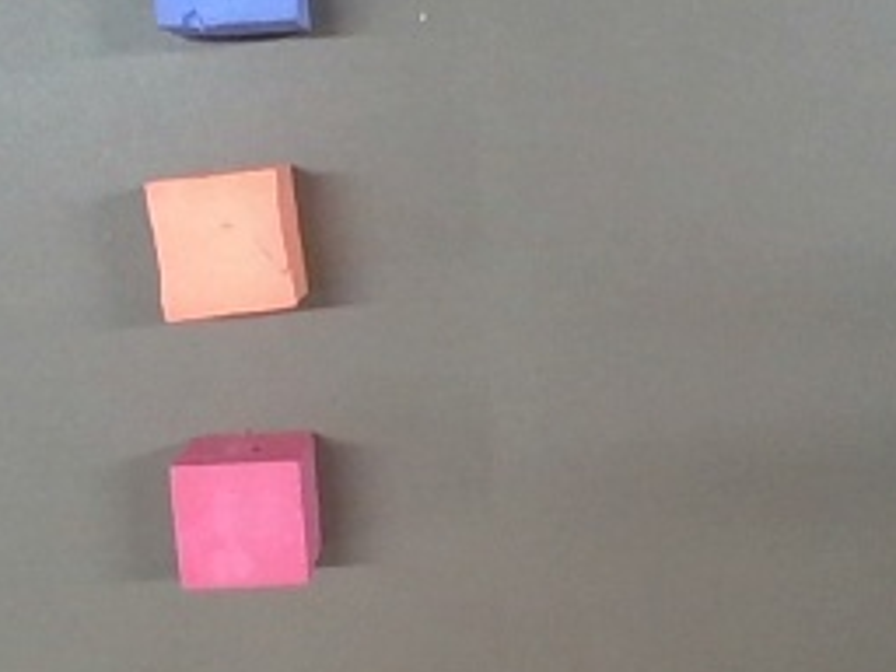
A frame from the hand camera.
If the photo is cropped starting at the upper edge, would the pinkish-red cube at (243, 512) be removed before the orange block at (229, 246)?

No.

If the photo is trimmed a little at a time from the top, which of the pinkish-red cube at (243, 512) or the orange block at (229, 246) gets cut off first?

The orange block.

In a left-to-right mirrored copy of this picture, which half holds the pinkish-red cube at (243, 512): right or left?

Right.

